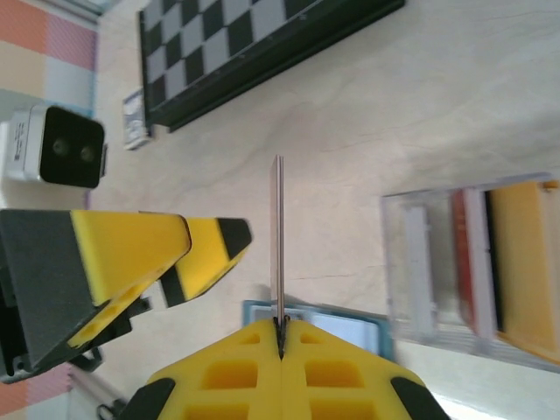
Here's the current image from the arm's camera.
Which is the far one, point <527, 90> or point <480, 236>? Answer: point <527, 90>
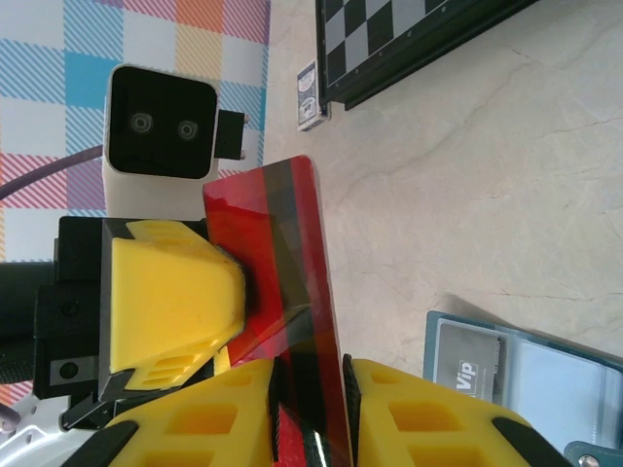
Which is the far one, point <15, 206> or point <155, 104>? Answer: point <15, 206>
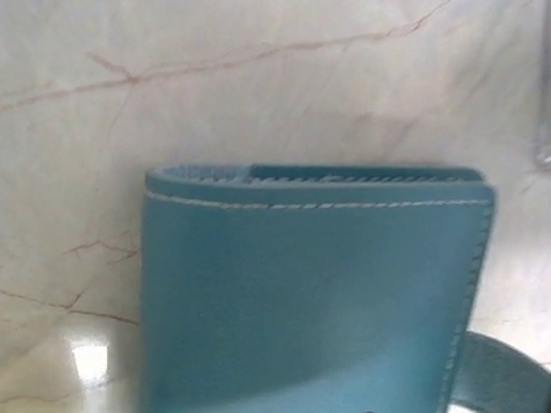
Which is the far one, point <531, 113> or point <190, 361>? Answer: point <531, 113>
